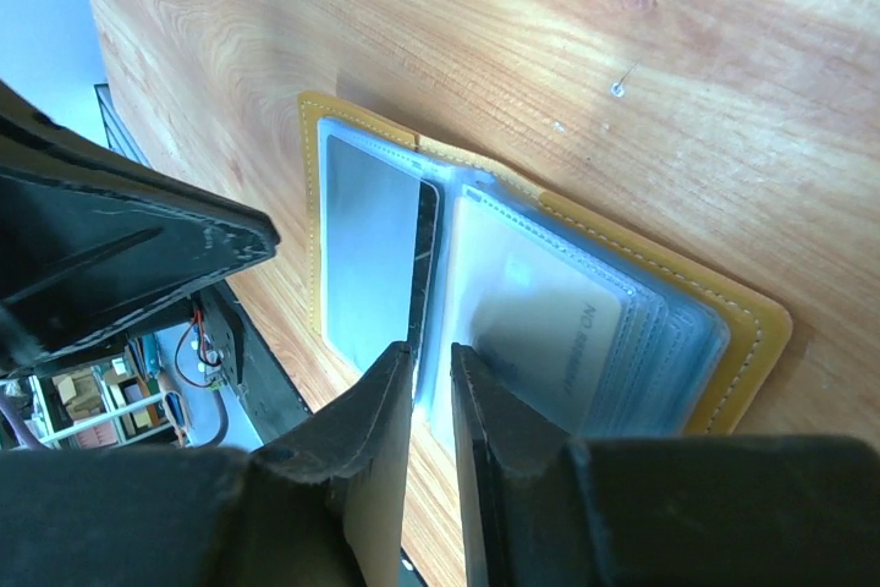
Is the card holder at (687, 335) left or right of the robot hand? Tell me briefly.
From what I can see, right.
If I'm looking through this camera, how far away is the card holder at (687, 335)? Tell me briefly.
I'd say 0.097m.
